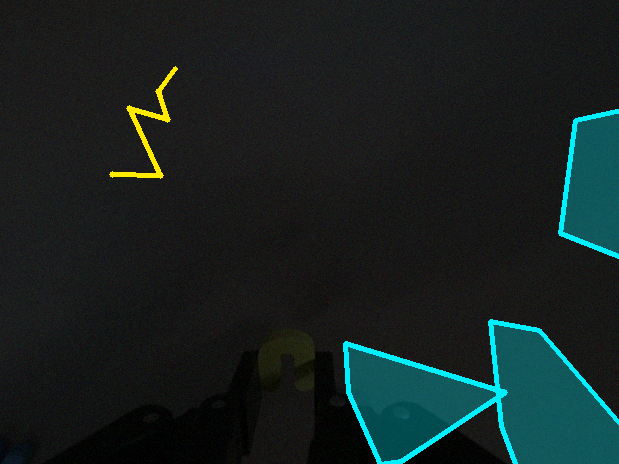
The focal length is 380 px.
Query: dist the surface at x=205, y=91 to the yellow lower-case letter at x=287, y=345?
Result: 0.115 m
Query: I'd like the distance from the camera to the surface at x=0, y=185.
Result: 0.167 m
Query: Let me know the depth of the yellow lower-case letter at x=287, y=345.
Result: 0.145 m
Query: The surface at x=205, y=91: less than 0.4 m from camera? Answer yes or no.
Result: yes
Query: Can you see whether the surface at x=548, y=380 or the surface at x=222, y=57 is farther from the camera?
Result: the surface at x=548, y=380
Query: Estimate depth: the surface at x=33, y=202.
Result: 0.170 m
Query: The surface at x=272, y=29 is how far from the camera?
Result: 0.161 m
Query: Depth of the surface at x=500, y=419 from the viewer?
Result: 0.237 m
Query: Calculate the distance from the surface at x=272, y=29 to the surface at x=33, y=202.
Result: 0.133 m
